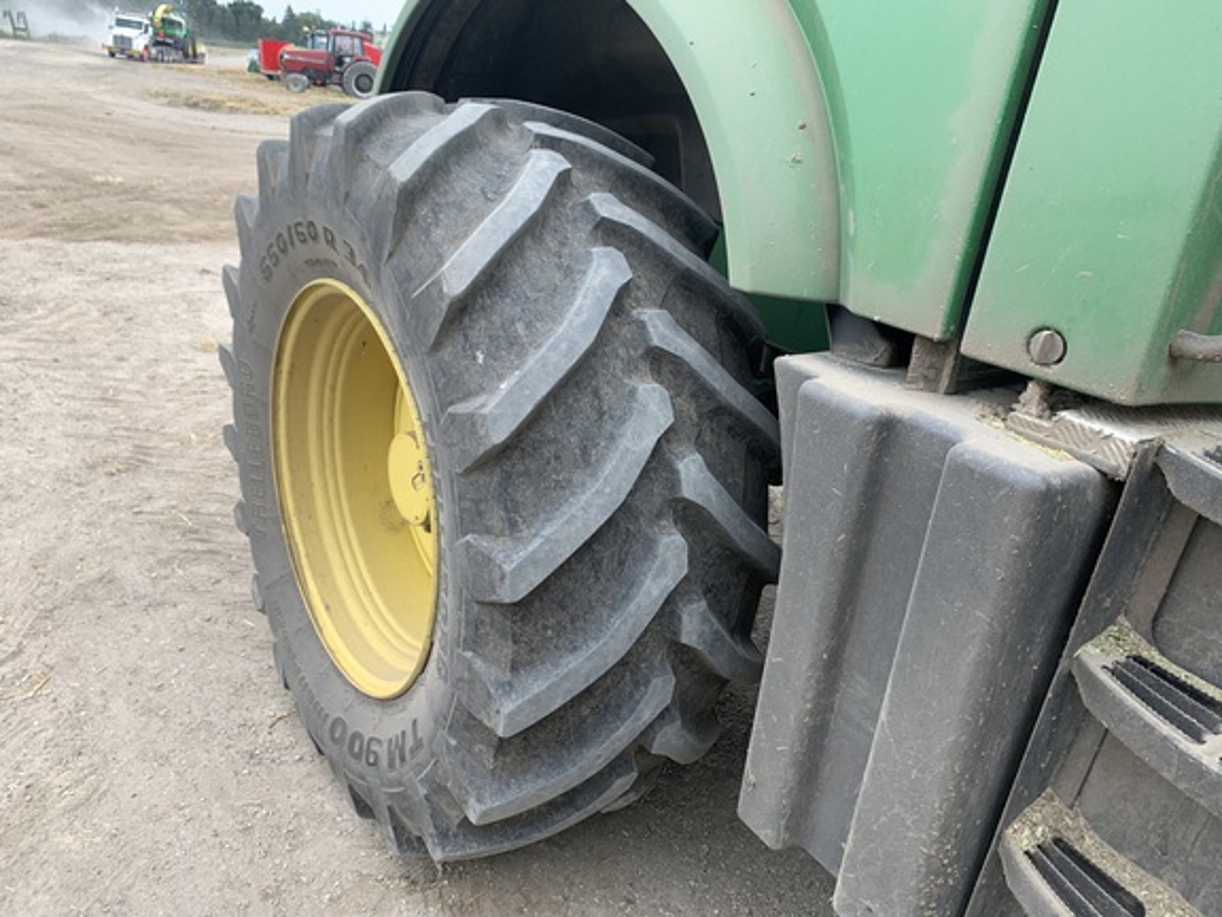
Input: Which is nearer to us in this shot, the yellow wheel rim at x=353, y=489 or the metal step at x=1155, y=712?
A. the yellow wheel rim
B. the metal step
Output: B
Input: what depth is the large tractor tire at x=495, y=463 at
A. 5.90 metres
B. 1.69 metres
C. 3.89 metres
D. 2.56 metres
Output: D
Input: Along whichever side is longest, how long is the yellow wheel rim at x=353, y=489?
A. 1.00 metres
B. 0.68 metres
C. 0.47 metres
Output: A
